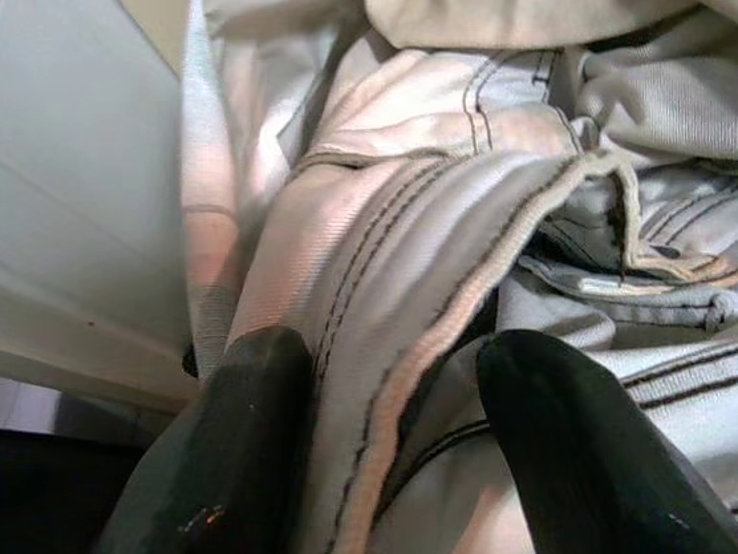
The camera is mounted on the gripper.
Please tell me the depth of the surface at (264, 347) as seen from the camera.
Close to 0.085 m.
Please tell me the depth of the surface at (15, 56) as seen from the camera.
Close to 0.258 m.
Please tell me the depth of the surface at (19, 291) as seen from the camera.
Close to 0.292 m.
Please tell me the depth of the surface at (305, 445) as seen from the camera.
Close to 0.081 m.
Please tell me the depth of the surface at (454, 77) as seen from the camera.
Close to 0.186 m.
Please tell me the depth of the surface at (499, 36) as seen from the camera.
Close to 0.181 m.
